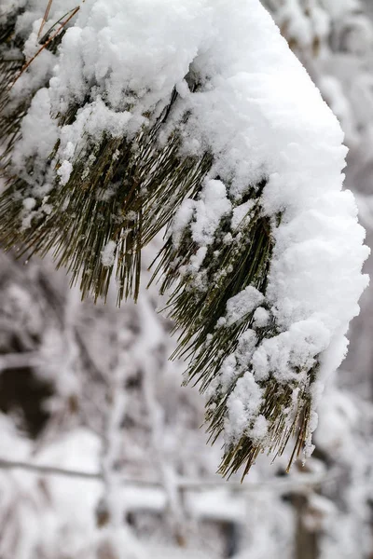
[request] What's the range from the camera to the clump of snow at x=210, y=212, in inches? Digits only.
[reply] 15.7
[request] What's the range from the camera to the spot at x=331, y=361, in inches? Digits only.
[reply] 14.8
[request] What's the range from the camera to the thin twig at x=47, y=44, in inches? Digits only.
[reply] 16.3
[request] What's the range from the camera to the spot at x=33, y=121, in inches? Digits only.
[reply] 17.3
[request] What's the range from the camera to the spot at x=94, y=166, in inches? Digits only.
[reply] 15.6
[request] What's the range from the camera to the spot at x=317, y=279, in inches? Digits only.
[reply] 15.1
